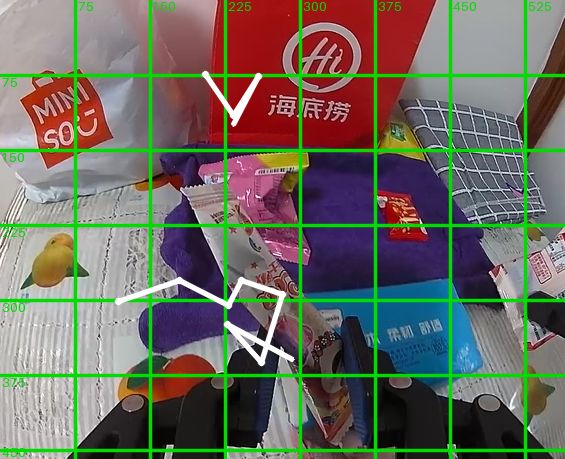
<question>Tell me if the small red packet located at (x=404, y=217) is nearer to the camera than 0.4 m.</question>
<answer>yes</answer>
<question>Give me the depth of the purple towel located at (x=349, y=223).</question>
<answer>approx. 0.330 m</answer>
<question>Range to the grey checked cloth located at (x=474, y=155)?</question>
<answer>approx. 0.428 m</answer>
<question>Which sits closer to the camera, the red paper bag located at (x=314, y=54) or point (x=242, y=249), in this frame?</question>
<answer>point (x=242, y=249)</answer>
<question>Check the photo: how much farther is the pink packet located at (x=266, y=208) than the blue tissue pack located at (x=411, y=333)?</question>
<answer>approx. 0.064 m</answer>
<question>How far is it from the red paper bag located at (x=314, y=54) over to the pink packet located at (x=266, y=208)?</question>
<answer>approx. 0.171 m</answer>
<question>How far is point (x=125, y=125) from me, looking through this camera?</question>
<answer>approx. 0.252 m</answer>
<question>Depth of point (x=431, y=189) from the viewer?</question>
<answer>approx. 0.370 m</answer>
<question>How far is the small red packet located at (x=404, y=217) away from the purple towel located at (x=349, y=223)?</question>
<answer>approx. 0.065 m</answer>
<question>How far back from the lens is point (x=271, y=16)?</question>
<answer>approx. 0.230 m</answer>
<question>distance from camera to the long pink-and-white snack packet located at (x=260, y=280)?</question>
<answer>approx. 0.102 m</answer>
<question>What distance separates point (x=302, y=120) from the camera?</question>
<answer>approx. 0.334 m</answer>
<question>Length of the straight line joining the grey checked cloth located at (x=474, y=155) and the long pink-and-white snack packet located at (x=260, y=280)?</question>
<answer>approx. 0.492 m</answer>
